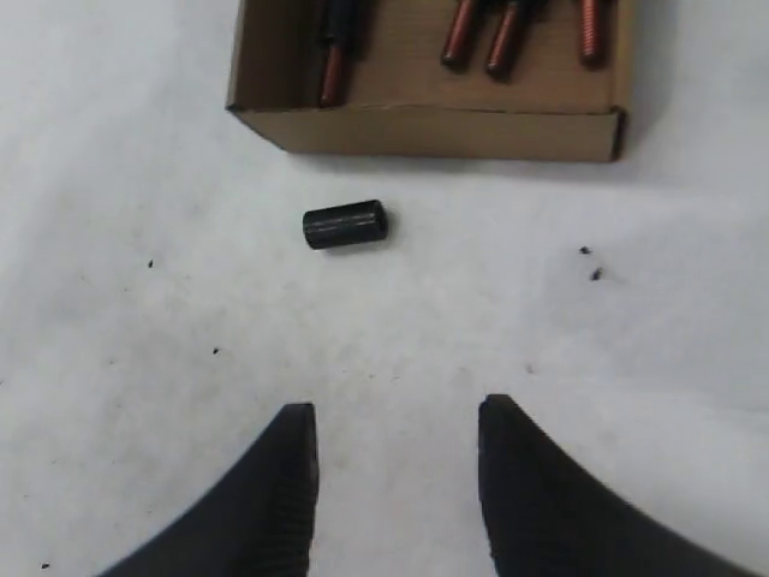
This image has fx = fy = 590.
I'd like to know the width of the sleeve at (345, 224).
0.7in
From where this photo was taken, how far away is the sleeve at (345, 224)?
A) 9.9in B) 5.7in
A
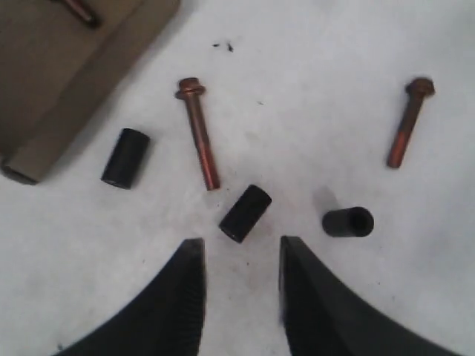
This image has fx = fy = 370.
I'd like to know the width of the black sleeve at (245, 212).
0.6in
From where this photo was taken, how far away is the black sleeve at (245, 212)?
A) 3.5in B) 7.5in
B
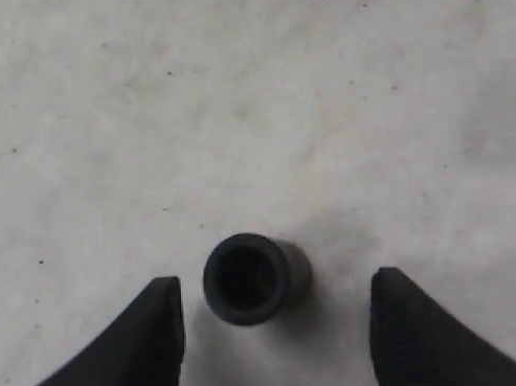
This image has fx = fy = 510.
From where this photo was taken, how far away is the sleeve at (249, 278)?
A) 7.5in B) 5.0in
B
